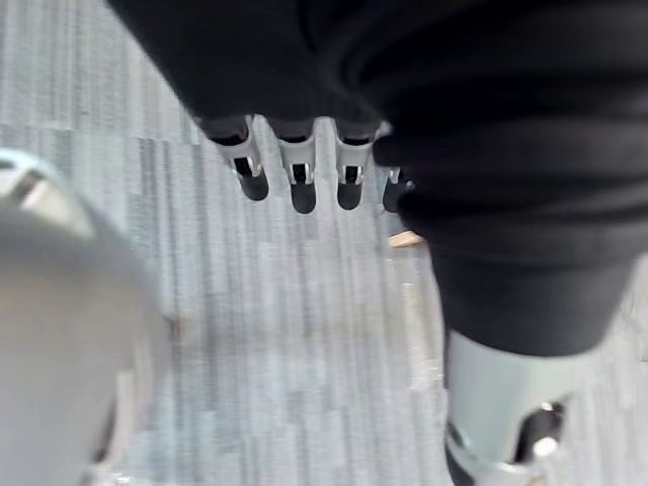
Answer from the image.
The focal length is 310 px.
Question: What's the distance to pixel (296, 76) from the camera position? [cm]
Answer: about 7.4 centimeters

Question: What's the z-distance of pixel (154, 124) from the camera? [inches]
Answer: about 21.5 inches

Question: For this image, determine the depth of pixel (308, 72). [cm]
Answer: about 7.2 centimeters

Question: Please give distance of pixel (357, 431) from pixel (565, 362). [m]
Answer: about 0.733 meters

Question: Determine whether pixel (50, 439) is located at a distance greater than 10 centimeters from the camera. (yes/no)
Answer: yes

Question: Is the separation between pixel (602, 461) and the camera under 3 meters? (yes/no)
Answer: yes

